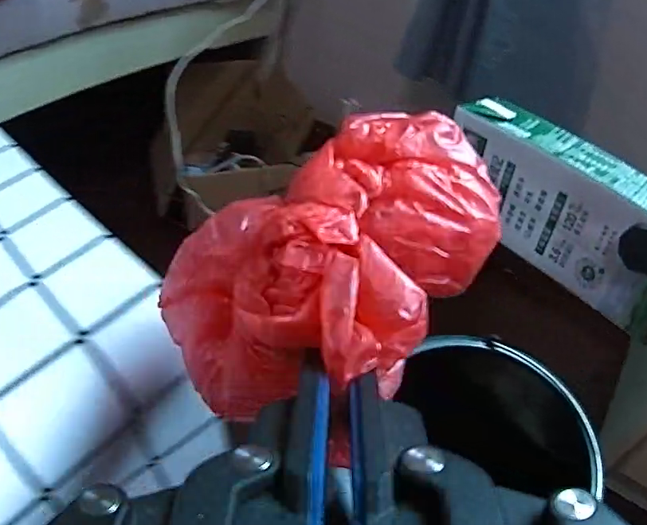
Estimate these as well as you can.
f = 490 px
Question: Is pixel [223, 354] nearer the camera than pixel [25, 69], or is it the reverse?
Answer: Pixel [223, 354].

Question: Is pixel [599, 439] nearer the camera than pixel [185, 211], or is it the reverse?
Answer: Pixel [599, 439].

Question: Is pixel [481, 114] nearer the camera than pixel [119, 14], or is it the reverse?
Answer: Pixel [481, 114].

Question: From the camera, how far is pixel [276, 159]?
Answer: Roughly 91.3cm.

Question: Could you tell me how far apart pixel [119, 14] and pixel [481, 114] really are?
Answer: Roughly 66.4cm.

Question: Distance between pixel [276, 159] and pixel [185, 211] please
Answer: Roughly 20.6cm.

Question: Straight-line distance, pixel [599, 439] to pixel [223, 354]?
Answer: Roughly 72.8cm.

